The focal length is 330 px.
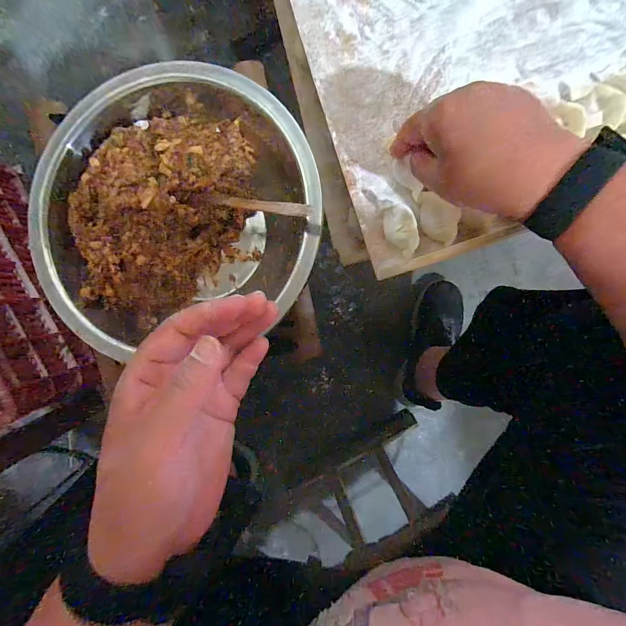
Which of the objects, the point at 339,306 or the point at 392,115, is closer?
the point at 392,115

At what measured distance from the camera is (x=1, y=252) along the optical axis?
540 mm

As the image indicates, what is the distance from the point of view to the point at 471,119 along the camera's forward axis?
0.701 ft

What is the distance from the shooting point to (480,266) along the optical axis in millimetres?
689

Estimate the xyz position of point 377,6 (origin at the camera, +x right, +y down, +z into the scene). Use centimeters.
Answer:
(6.1, -29.3, 31.4)

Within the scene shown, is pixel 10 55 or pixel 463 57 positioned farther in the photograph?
pixel 10 55

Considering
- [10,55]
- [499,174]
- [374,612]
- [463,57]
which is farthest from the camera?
[10,55]

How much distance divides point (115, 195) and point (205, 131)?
10.3 centimetres

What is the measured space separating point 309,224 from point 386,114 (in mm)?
144

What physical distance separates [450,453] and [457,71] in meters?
0.691

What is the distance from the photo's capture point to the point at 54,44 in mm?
622

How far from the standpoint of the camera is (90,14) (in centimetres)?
61.2

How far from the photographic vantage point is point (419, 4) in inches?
12.51

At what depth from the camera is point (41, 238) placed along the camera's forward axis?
0.310m

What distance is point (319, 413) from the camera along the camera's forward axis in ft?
2.359

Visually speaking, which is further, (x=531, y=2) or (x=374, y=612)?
(x=531, y=2)

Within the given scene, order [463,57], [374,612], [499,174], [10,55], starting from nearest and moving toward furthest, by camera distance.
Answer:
1. [499,174]
2. [374,612]
3. [463,57]
4. [10,55]

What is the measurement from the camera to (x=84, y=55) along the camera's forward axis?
636 millimetres

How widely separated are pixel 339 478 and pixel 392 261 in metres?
0.553

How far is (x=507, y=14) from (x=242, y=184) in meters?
0.310

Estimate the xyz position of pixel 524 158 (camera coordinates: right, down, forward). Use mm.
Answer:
(131, -96, 205)

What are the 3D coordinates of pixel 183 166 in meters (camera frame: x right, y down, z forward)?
(-0.121, -0.136, 0.307)

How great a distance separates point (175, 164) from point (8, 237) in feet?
1.550
